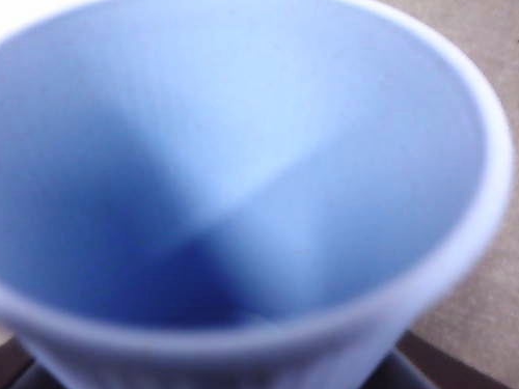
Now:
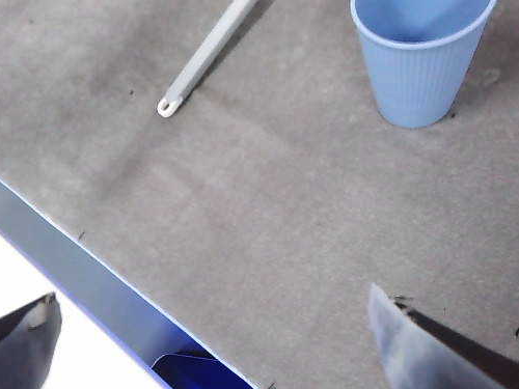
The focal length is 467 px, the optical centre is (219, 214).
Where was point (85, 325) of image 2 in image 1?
out of view
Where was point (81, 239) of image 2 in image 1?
out of view
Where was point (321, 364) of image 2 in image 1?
out of view
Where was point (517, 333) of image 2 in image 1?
out of view
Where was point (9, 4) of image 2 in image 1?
out of view
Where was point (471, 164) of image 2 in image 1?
out of view
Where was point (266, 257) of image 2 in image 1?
out of view
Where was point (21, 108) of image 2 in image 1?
out of view
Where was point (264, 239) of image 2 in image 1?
out of view
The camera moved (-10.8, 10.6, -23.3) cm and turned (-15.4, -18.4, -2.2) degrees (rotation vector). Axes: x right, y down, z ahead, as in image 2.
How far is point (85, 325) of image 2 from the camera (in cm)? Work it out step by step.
Same point in image 1: out of view, so can't triangulate
Estimated depth ≈ 40.3 cm
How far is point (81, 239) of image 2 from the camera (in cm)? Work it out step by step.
Same point in image 1: out of view, so can't triangulate
Estimated depth ≈ 42.7 cm
